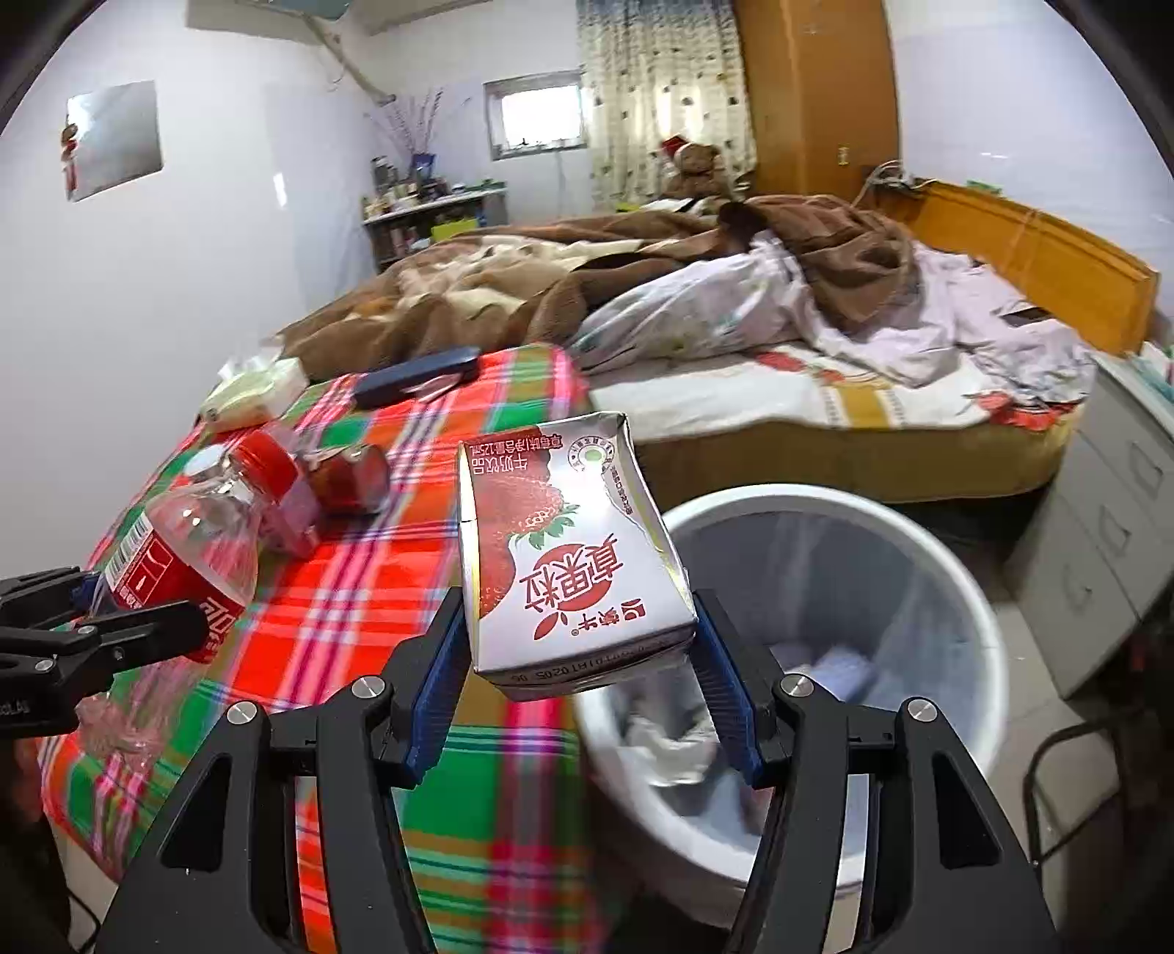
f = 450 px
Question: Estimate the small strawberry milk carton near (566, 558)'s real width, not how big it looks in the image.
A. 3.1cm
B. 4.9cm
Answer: B.

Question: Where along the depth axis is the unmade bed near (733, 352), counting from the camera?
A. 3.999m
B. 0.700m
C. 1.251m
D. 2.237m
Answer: B.

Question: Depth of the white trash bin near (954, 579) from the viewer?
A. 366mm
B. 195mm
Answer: B.

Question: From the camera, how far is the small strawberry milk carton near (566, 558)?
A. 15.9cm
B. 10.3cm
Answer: B.

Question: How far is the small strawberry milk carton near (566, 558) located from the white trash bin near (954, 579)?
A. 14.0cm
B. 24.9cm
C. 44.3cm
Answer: B.

